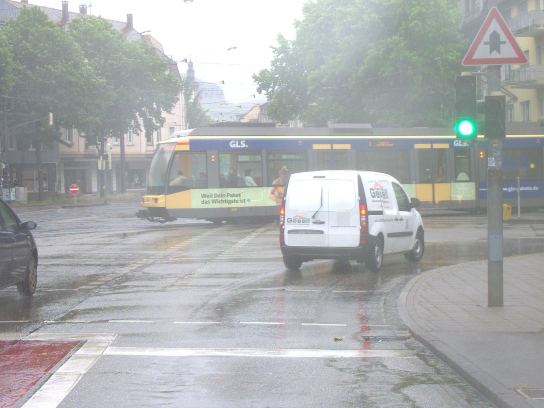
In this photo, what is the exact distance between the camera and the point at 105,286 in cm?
1748

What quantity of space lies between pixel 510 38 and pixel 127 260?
1059 centimetres

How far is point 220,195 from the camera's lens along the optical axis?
39080mm

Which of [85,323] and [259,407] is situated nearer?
[259,407]

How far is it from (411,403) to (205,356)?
2.81m

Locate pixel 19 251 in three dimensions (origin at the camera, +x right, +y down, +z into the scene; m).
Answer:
(-3.12, 0.58, 14.39)

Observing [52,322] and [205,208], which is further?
[205,208]

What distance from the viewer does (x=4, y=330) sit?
13126mm

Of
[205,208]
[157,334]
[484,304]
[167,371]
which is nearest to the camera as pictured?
[167,371]

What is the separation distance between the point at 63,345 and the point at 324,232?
968cm

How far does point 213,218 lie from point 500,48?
26.0 meters

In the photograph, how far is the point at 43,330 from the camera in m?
12.9

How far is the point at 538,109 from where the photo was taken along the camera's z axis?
1183 cm

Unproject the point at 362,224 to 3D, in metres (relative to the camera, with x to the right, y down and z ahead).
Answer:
(1.54, 0.35, 19.91)

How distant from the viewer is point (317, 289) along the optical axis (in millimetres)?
20157

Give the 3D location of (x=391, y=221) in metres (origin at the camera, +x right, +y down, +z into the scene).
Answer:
(2.12, 0.31, 20.67)

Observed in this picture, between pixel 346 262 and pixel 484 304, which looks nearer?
pixel 484 304

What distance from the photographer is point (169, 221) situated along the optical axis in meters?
39.5

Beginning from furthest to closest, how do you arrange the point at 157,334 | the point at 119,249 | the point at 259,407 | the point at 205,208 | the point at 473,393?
the point at 205,208, the point at 119,249, the point at 157,334, the point at 473,393, the point at 259,407

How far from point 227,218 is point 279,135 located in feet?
10.9

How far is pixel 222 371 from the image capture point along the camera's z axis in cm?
962

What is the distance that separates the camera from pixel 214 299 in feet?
51.4

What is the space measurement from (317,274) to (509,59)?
21.4 ft
